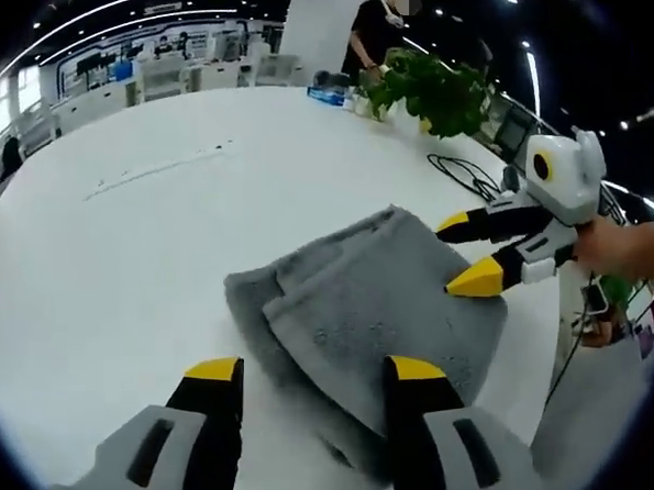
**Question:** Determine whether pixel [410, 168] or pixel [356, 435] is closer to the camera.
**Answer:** Pixel [356, 435] is nearer the lens.

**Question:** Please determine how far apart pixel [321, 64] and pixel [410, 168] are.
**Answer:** Around 2.681 metres, point to point.

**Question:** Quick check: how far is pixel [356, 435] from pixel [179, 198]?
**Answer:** About 0.284 metres.

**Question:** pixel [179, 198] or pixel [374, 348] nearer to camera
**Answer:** Pixel [374, 348], I think.

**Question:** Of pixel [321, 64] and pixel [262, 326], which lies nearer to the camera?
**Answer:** Pixel [262, 326] is closer to the camera.

